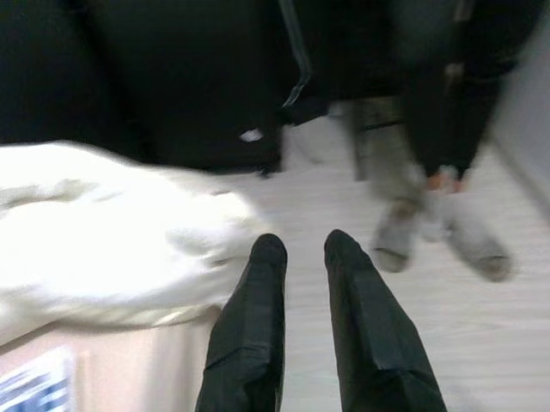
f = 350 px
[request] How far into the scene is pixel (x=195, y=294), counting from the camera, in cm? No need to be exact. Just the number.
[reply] 46
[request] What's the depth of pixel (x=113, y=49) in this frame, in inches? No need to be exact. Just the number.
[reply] 38
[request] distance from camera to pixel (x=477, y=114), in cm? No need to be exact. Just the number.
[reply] 88
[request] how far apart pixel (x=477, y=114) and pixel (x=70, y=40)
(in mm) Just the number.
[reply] 1055
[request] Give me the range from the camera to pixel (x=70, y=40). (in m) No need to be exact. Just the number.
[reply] 0.91
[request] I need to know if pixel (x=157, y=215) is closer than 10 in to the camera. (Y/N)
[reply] N.
